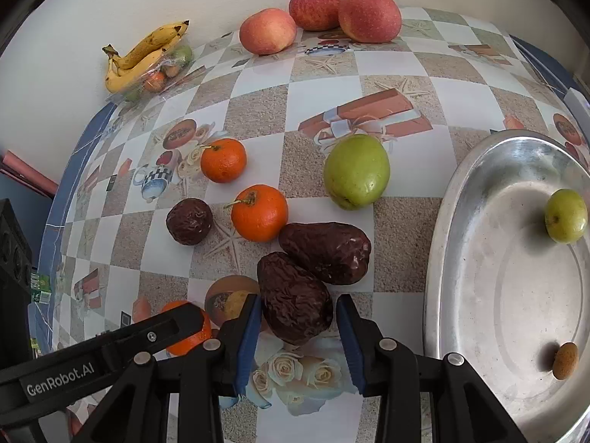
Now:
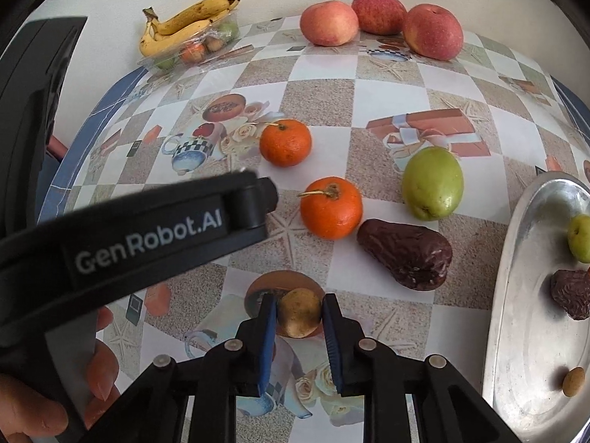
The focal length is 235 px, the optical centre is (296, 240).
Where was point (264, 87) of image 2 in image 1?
[210, 108]
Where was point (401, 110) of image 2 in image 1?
[332, 104]
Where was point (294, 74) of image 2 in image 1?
[235, 91]
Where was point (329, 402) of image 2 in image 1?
[283, 392]
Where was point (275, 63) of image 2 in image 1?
[221, 82]
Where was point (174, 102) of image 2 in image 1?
[140, 134]
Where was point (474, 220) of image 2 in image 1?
[416, 200]
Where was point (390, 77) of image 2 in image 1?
[324, 73]
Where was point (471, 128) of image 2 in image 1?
[409, 105]
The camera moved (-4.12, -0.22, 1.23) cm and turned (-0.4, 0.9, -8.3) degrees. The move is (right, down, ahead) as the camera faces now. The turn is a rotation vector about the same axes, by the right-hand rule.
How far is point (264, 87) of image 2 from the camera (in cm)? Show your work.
Same point in image 1: (210, 108)
Lens distortion: too large to triangulate
Estimated depth ≈ 19.6 cm
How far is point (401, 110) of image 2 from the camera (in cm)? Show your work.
Same point in image 1: (332, 104)
Lens distortion: too large to triangulate
Estimated depth ≈ 15.2 cm
